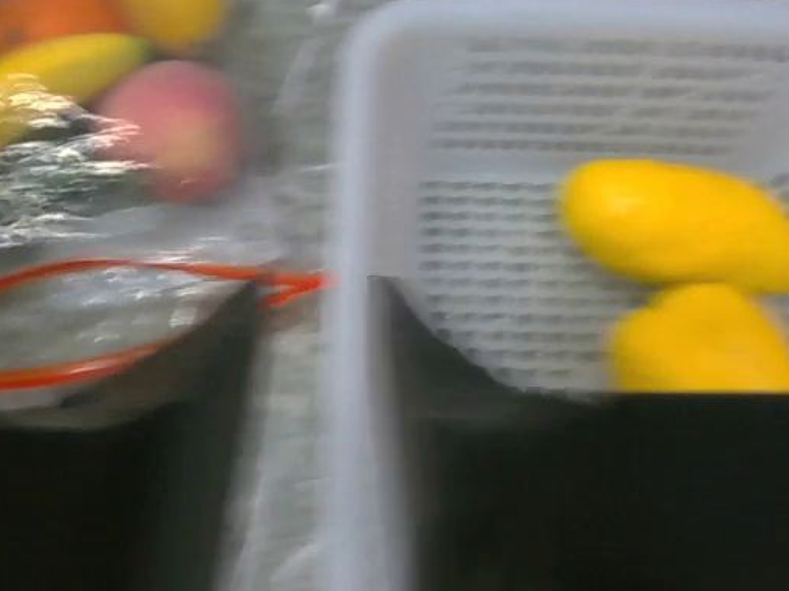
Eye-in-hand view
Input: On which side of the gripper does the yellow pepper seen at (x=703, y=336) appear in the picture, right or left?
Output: right
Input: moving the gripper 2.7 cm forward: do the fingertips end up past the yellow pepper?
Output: no
